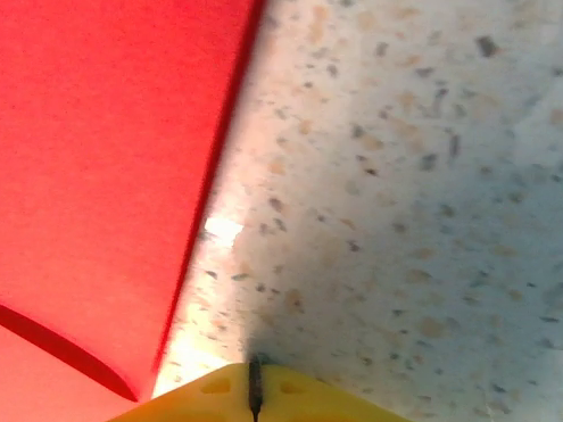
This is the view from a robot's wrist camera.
What's the range from the camera to the spot at (54, 420)? Use cm. Around 11.9 cm.
Looking at this photo, what's the depth of the spot at (385, 392)? Use cm. I'd estimate 8.6 cm.
Looking at this photo, what's the depth of the spot at (545, 380)? Use cm. I'd say 7.7 cm.
